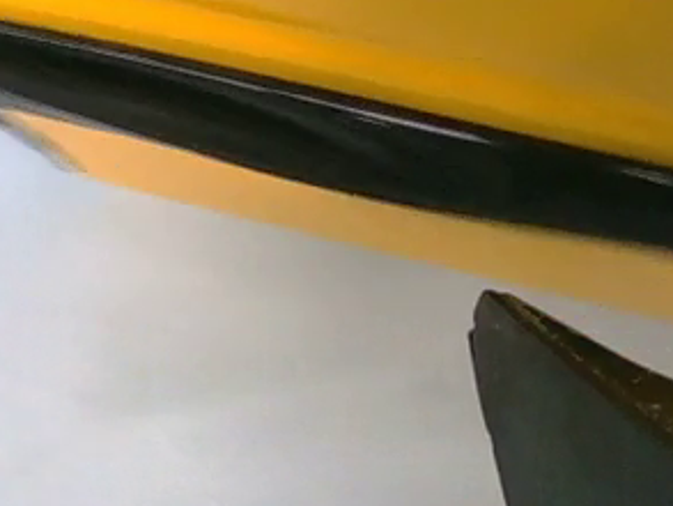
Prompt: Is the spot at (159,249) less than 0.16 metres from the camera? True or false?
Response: false

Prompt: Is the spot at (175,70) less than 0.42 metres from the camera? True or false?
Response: true

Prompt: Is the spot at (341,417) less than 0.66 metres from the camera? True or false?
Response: true

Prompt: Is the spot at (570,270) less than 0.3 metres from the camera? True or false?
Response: true

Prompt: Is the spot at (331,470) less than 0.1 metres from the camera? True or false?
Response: false

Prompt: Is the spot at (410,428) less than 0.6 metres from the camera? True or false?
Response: true

